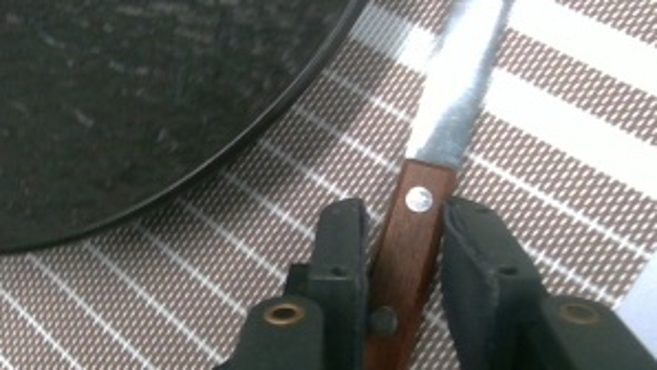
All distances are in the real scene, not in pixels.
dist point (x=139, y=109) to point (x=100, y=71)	0.8 in
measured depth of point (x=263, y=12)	4.9 in
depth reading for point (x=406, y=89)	4.9 in
